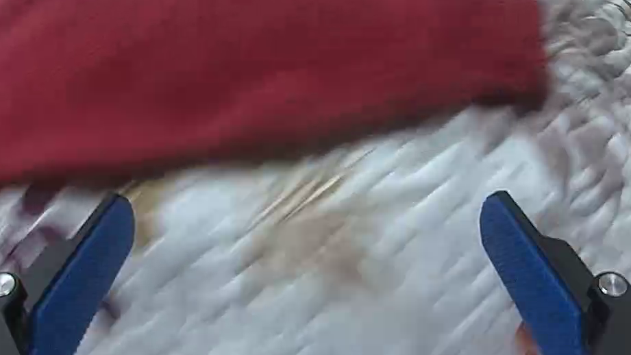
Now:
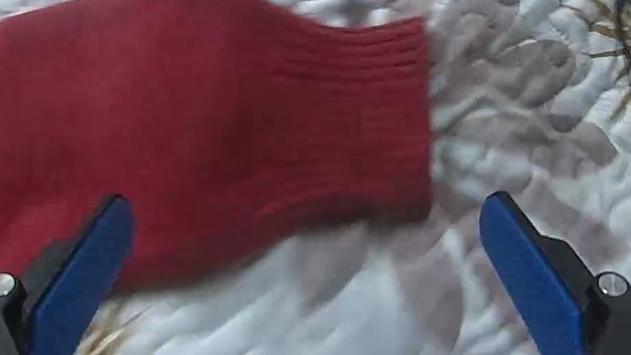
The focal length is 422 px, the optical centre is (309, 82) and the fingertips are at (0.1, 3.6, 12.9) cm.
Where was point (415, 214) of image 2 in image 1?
[537, 104]
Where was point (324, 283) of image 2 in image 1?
[488, 139]
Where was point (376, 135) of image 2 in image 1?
[514, 54]
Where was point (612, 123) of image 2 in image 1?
out of view
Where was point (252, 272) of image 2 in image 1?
[446, 127]
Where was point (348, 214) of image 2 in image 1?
[496, 98]
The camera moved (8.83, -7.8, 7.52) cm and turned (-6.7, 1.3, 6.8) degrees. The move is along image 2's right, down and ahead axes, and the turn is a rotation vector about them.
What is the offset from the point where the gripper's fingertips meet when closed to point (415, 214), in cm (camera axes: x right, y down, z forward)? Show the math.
Match in image 1: (537, 104)
Lens distortion: noticeable, but triangulation still works here
Corrected for the turn = (537, 104) rotated by (6.7, -1.3, -6.8) degrees = (524, 28)
Parallax in y = 28 - 214 = -186 px
Pixels from centre = 28 - 82 = -54 px
Depth = (focal length * move down - pixels from centre * move ahead) / parallax = (422 * (-7.8) - (-54) * 7.52) / (-186) = (-3291.6 - (-406.08)) / (-186) = -2885.52 / (-186) = 15.5 cm
Right of the camera ~ 4.1 cm
Down from the camera ~ 5.2 cm
Offset = (right, down, depth) - fingertips = (4.1, 5.2, 15.5) - (0.1, 3.6, 12.9) = (4.0, 1.6, 2.6) cm
If I closed now, would that point be between the fingertips? no
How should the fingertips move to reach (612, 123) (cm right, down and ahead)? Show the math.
Match in image 1: out of view, so can't triangulate
Depth ~ 15.9 cm
Right of the camera ~ 14.1 cm
Down from the camera ~ 1.9 cm
Offset = (right, down, depth) - fingertips = (14.1, 1.9, 15.9) - (0.1, 3.6, 12.9) = (14.0, -1.7, 3.0) cm
If I closed now, would that point be between the fingertips? no
